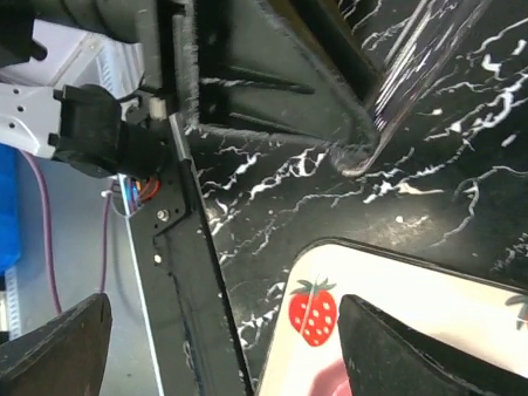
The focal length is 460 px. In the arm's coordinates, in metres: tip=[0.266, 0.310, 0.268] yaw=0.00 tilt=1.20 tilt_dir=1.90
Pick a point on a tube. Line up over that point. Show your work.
Tube: at (430, 33)
Going straight down, the gripper lands at: (449, 319)
Error right in the image: about 0.062 m (measured parallel to the ground, though from here the point appears left of the landing spot)
Error up in the image: about 0.092 m
Image right, in the arm's axes = (cos(yaw), sin(yaw)) = (cos(0.00), sin(0.00)) = (1.000, 0.000)
Image up, in the arm's axes = (-sin(yaw), cos(yaw)) = (0.000, 1.000)
Move = error right * image right + error up * image up = 0.062 * (1.000, 0.000) + 0.092 * (0.000, 1.000) = (0.062, 0.092) m
Goal = tip + move = (0.266, 0.310) + (0.062, 0.092) = (0.328, 0.402) m
Length of the move = sqrt(0.062^2 + 0.092^2) = 0.111 m
Lined up before moving (within 0.02 m)? 0.111 >= 0.02, so no
